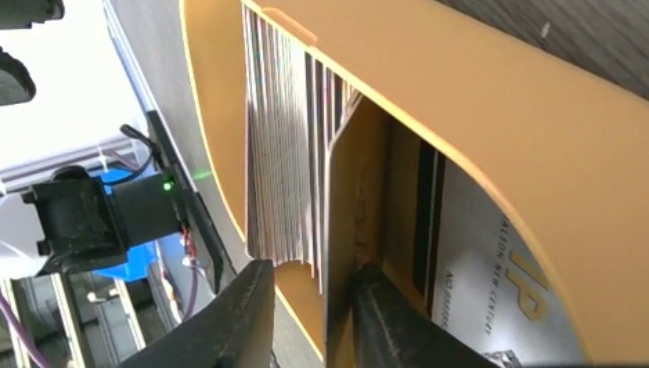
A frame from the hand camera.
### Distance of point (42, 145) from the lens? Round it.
around 87cm

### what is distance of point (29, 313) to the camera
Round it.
around 397cm

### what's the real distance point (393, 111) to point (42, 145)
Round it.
around 88cm

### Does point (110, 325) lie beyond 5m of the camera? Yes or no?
no

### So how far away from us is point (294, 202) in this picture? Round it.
around 16cm

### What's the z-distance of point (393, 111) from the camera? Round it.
around 10cm

